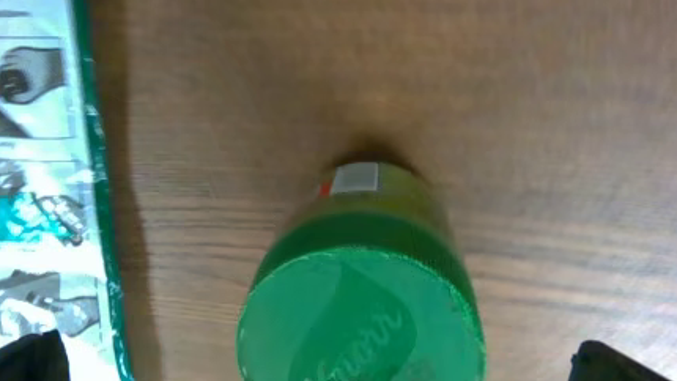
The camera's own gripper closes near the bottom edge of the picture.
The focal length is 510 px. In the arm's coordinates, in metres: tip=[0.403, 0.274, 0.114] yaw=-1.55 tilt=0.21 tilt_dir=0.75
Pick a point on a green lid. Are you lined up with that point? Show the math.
Green lid: at (361, 345)
Going straight down, the gripper lands at: (326, 281)
Gap right in the image ≈ 0.009 m
Gap up in the image ≈ -0.017 m
Image right, in the arm's axes = (cos(yaw), sin(yaw)) = (cos(-1.55), sin(-1.55)) = (0.021, -1.000)
Image up, in the arm's axes = (-sin(yaw), cos(yaw)) = (1.000, 0.021)
Move = gap right × image right + gap up × image up = 0.009 × (0.021, -1.000) + (-0.017) × (1.000, 0.021) = (-0.017, -0.009) m
Goal = tip + move = (0.403, 0.274) + (-0.017, -0.009) = (0.386, 0.265) m
Length of the move = √((-0.017)² + (-0.009)²) = 0.019 m
Lined up (within 0.02 m)? 0.019 < 0.02, so yes
